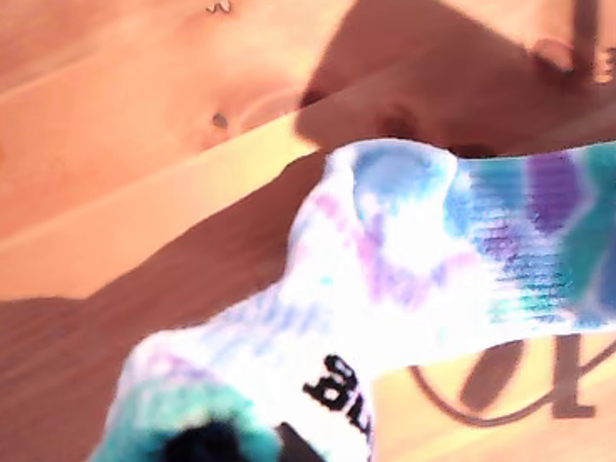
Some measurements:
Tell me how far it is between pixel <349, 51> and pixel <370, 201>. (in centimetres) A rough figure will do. My estimate is 6 centimetres.
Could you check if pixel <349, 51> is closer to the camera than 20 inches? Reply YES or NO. YES
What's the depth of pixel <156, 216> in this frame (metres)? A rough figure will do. I'd say 0.28 metres.
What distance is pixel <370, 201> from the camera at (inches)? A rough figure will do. I'd say 11 inches.
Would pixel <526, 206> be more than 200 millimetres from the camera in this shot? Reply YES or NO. YES
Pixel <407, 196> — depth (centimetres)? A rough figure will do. It's 27 centimetres away.
